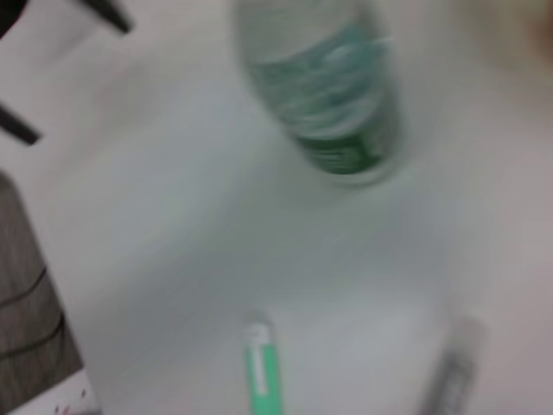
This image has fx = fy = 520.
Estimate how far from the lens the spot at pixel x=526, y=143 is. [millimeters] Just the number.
280
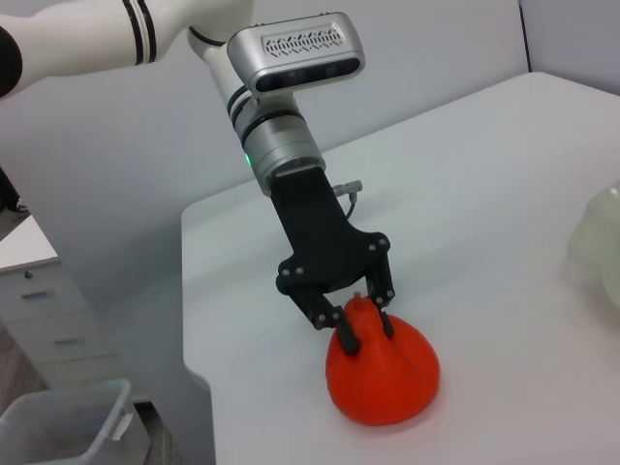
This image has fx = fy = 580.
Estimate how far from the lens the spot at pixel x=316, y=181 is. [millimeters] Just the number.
442
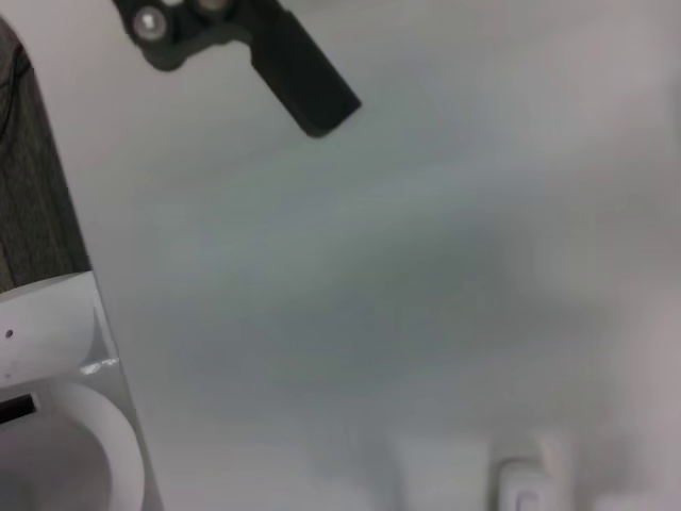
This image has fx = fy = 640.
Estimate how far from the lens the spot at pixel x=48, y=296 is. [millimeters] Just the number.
735
